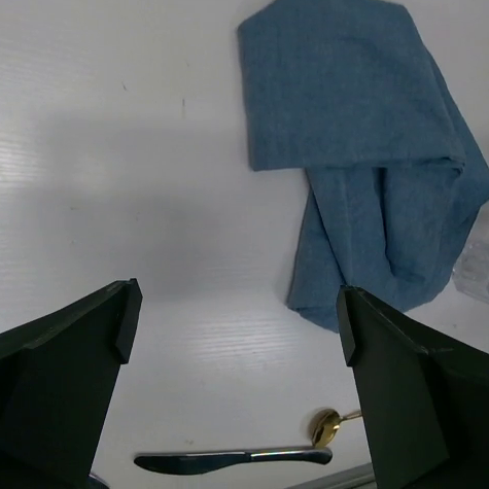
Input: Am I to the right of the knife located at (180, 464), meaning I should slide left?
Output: yep
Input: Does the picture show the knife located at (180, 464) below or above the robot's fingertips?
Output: below
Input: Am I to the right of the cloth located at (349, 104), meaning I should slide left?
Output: nope
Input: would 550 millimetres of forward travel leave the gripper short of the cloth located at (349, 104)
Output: nope
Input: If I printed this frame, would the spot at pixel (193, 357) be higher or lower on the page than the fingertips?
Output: lower
